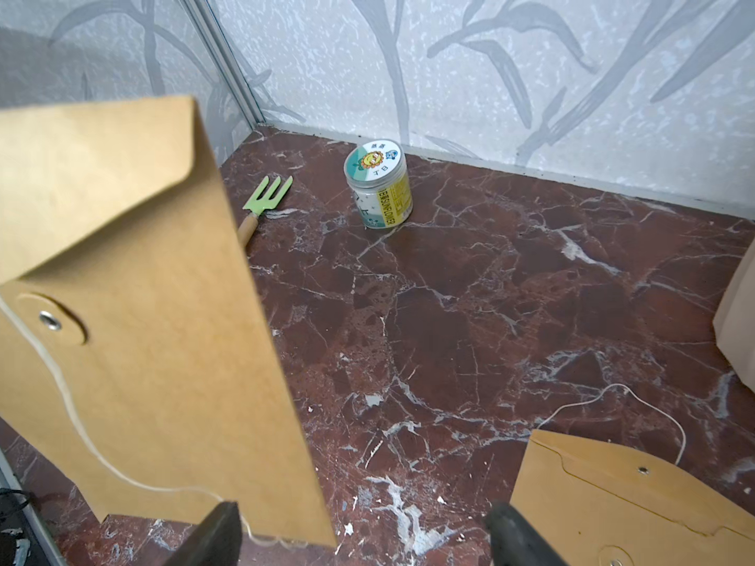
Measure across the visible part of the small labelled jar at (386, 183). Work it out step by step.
True span: about 7.6 cm
Endpoints: (352, 190), (408, 179)
Apparent span = sqrt((408 - 352)^2 + (190 - 179)^2) = 57 px
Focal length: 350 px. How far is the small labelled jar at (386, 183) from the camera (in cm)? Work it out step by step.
Depth = focal length * true span / apparent span = 350 * 7.6 / 57 = 46.7 cm
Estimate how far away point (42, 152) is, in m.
0.083
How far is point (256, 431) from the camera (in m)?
0.148
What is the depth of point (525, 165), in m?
0.539
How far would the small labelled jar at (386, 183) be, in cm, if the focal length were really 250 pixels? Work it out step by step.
Depth = focal length * true span / apparent span = 250 * 7.6 / 57 = 33.3 cm
